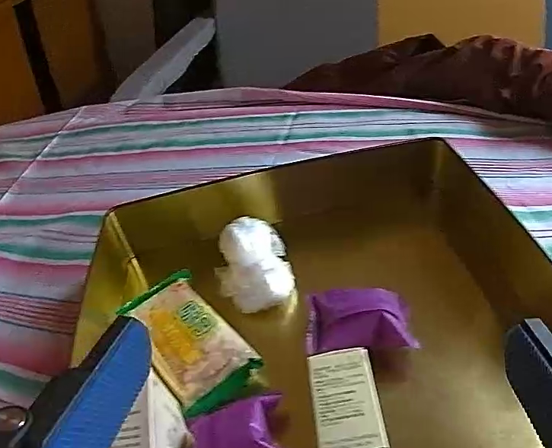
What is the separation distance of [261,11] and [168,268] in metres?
0.773

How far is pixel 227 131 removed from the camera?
540 millimetres

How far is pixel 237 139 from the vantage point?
20.54 inches

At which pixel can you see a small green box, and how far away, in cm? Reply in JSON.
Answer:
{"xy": [349, 417], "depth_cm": 21.1}

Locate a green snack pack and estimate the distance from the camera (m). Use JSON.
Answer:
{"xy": [196, 345], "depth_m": 0.280}

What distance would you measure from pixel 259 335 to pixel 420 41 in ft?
1.709

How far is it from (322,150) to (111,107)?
36.8 cm

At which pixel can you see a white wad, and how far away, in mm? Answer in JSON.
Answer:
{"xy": [253, 265], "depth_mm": 315}

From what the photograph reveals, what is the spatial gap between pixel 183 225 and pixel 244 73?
2.437 ft

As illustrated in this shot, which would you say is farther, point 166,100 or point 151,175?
point 166,100

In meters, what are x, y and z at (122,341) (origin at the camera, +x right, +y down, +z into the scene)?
(-0.036, 0.028, 0.104)

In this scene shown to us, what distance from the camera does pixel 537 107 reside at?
1.433ft

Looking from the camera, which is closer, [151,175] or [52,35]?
[151,175]

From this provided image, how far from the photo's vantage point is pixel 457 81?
0.495 metres

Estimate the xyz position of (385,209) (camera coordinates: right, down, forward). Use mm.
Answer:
(92, -12, 388)

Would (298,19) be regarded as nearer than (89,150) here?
No

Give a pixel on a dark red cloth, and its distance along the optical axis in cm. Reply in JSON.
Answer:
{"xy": [520, 83], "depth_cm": 44.5}

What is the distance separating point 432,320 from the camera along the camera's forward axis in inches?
11.63

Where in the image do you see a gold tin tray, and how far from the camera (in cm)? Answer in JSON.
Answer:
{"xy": [406, 235], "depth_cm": 36.2}

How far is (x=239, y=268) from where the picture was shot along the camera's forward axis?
1.039 feet

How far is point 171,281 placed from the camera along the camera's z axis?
0.327 metres

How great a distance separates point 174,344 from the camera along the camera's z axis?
284mm
